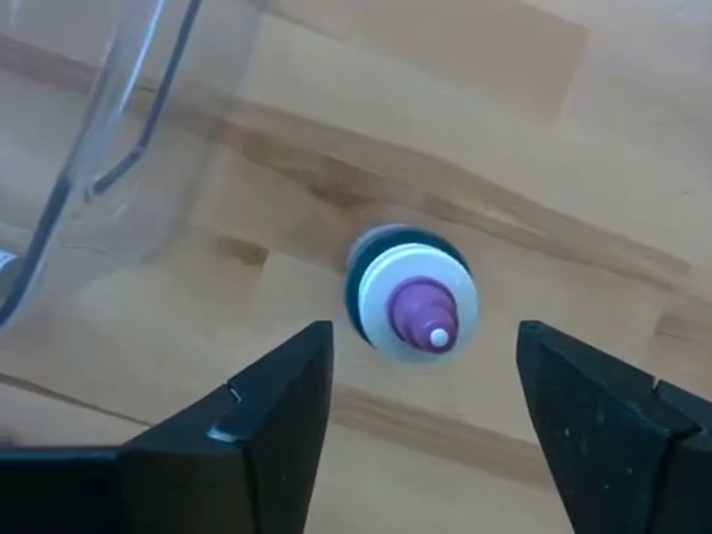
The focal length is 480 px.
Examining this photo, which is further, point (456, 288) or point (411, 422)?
point (411, 422)

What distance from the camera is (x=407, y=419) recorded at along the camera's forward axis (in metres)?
0.212

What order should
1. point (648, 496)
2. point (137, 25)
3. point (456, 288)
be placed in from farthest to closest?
point (137, 25) → point (456, 288) → point (648, 496)

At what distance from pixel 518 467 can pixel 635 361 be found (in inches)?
2.86

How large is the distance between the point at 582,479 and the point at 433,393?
13.4 centimetres

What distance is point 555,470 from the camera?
0.289ft

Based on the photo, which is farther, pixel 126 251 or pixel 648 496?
pixel 126 251

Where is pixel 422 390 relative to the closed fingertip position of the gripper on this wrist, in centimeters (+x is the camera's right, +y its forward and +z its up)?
(1.0, 10.2, -3.6)

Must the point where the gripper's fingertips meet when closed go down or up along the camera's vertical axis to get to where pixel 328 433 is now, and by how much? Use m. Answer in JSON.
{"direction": "down", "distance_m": 0.054}

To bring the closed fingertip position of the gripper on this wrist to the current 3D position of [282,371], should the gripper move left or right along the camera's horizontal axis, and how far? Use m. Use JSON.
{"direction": "left", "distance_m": 0.031}

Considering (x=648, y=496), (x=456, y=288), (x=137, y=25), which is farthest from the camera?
(x=137, y=25)

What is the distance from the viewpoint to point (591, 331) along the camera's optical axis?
0.210 m

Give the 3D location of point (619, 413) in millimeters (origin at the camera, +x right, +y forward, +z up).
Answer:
(38, 68, -21)

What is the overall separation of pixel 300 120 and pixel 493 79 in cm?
8.2

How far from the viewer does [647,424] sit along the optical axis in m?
0.061

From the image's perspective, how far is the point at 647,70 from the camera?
0.650ft

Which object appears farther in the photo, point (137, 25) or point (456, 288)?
point (137, 25)

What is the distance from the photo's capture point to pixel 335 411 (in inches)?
8.29

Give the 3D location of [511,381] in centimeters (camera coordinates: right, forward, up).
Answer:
(6.9, 21.1, -5.1)

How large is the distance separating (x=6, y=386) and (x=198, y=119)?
0.134 meters

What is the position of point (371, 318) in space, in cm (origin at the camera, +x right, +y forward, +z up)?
(0.4, 11.1, -1.2)

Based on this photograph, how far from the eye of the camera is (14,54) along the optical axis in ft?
0.635

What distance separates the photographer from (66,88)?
19.5 cm

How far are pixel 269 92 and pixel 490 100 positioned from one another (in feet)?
0.298

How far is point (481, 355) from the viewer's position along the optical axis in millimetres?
209

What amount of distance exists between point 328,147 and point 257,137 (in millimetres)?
29

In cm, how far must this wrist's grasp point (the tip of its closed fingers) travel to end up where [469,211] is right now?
10.8
